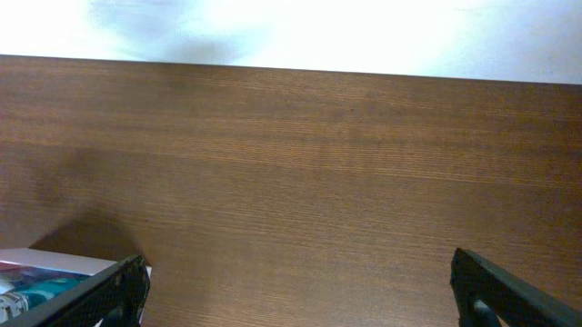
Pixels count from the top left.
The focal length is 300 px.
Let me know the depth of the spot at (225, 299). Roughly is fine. 0.37 m.
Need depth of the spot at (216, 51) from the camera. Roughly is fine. 0.43 m.
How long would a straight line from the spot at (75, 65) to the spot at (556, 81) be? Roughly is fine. 0.72 m.
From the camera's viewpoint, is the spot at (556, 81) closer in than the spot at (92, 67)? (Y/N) Y.
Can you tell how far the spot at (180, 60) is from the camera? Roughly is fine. 0.46 m.
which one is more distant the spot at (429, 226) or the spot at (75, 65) The spot at (75, 65).
